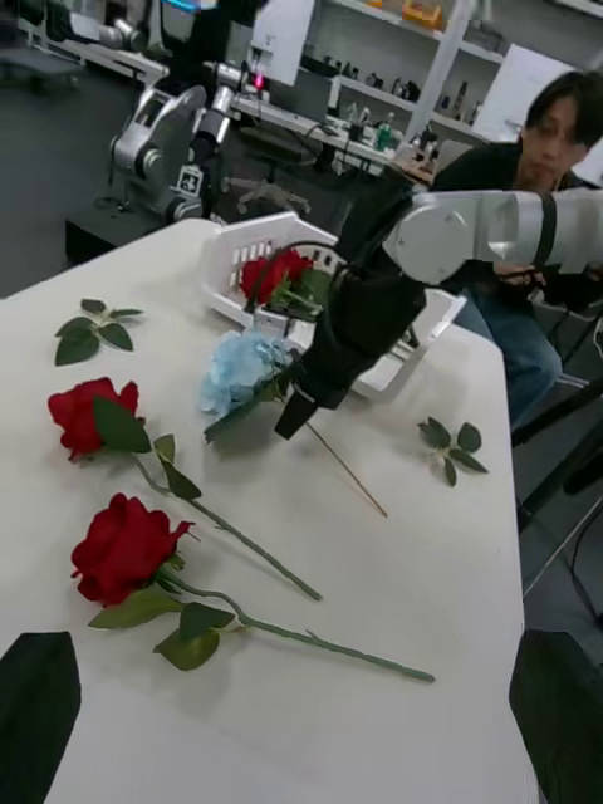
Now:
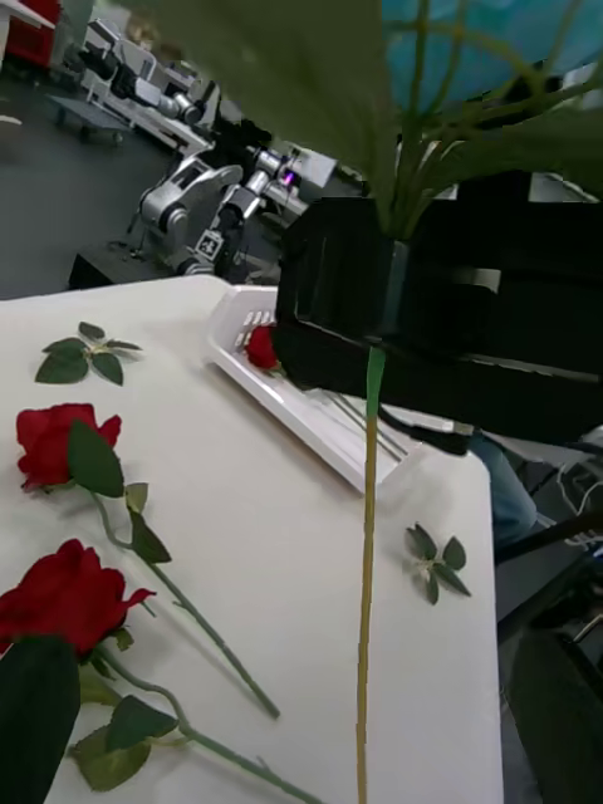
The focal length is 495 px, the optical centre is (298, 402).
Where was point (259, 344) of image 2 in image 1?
[252, 280]
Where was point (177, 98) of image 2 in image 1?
[118, 24]
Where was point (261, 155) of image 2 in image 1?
[220, 68]
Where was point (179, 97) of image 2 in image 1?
[119, 22]
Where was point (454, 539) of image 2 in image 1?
[466, 424]
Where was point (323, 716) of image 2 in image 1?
[358, 593]
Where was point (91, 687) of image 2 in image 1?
[161, 601]
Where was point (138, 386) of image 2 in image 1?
[147, 347]
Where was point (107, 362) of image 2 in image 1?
[114, 332]
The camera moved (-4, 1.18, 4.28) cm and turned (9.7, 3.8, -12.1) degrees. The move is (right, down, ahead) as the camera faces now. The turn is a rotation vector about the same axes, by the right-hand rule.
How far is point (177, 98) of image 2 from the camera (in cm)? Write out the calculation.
Match in image 1: (118, 24)
Lens distortion: too large to triangulate
Estimated depth ≈ 211.0 cm
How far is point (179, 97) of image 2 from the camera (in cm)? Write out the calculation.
Match in image 1: (119, 22)
Lens distortion: too large to triangulate
Estimated depth ≈ 211.6 cm
